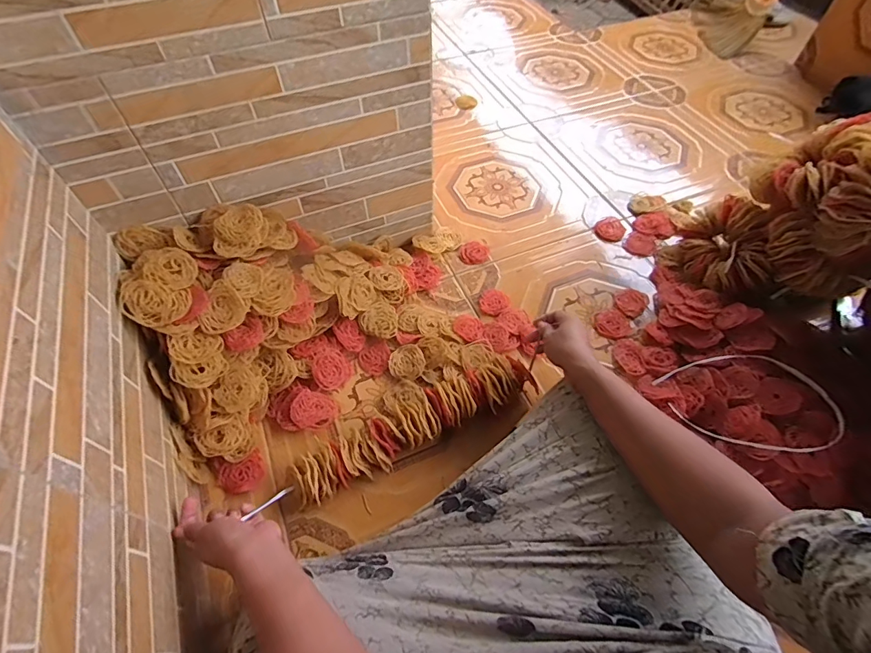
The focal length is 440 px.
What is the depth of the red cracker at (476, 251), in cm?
88.4
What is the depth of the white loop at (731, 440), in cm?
65.5
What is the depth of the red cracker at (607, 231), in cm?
91.9
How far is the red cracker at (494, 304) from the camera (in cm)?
81.2
